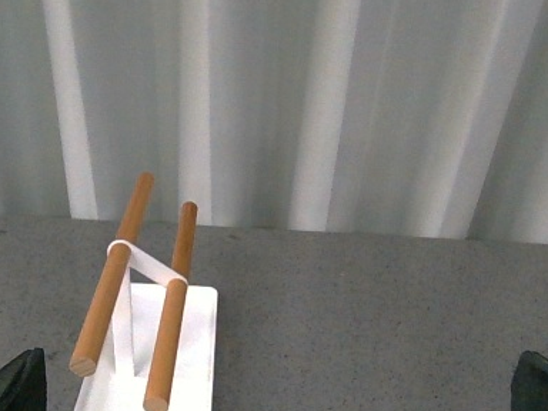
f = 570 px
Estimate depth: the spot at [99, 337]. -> 317 millimetres
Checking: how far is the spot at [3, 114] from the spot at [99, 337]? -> 445 millimetres
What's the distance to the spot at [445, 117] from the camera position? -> 682 millimetres
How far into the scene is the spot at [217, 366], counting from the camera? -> 489 millimetres
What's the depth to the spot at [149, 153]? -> 692 millimetres
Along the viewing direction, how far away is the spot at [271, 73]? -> 650 millimetres
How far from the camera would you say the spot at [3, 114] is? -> 657 millimetres
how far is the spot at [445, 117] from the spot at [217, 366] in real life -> 393 millimetres
